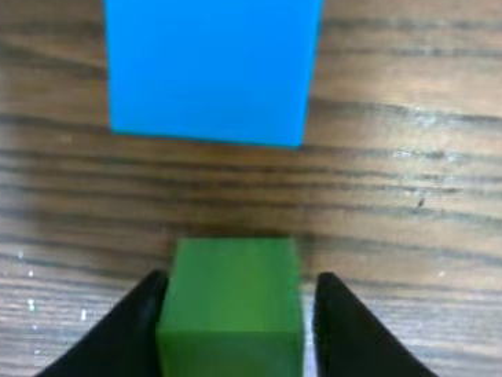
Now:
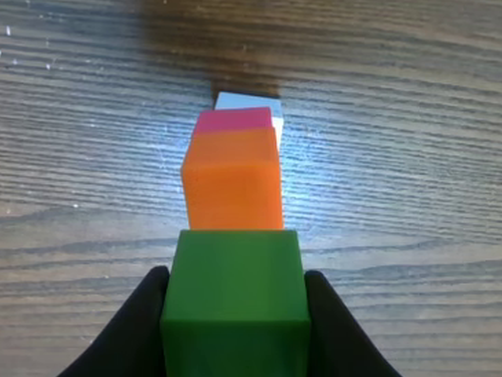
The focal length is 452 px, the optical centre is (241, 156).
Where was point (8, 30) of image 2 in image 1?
out of view
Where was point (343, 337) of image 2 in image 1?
on the gripper
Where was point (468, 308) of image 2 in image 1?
out of view
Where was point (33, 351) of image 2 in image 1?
out of view
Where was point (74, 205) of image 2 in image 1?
out of view
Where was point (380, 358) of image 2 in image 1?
on the gripper
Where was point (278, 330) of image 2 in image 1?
on the gripper
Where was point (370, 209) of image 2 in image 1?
out of view
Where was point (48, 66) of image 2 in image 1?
out of view
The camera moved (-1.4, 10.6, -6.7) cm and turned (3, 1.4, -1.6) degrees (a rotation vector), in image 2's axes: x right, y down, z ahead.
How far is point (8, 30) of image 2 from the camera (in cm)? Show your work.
In image 1: out of view, so can't triangulate
Estimated depth ≈ 18.3 cm
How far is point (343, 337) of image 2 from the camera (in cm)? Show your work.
In image 1: it moves with the camera, so can't triangulate
Estimated depth ≈ 6.8 cm
